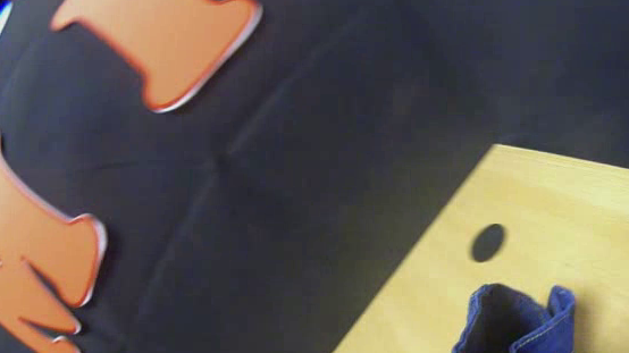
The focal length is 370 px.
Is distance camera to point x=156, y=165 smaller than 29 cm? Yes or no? No.
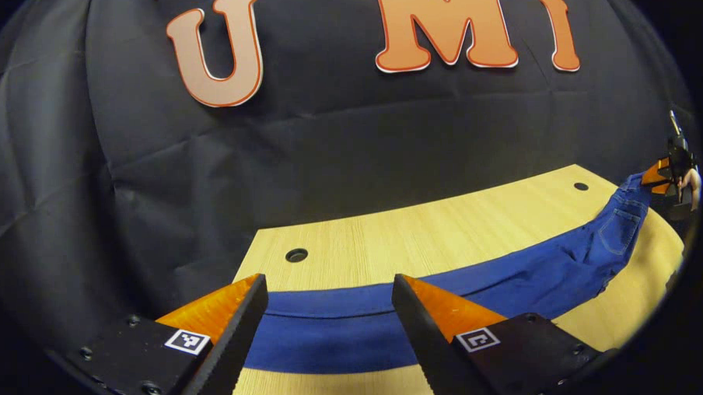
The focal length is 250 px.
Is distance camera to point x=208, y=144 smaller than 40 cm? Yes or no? No.
